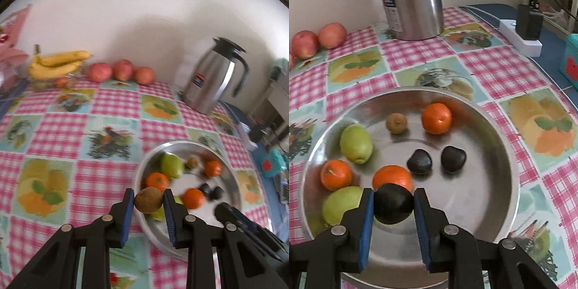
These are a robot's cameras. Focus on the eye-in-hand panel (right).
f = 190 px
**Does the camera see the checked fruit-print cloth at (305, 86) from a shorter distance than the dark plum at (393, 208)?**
No

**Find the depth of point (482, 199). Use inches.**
About 7.6 in

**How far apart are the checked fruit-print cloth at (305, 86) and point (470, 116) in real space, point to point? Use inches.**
About 12.7 in

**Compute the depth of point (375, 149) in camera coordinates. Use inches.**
About 9.2 in

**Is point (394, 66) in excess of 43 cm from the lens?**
No

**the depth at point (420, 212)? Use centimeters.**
About 9.8 cm

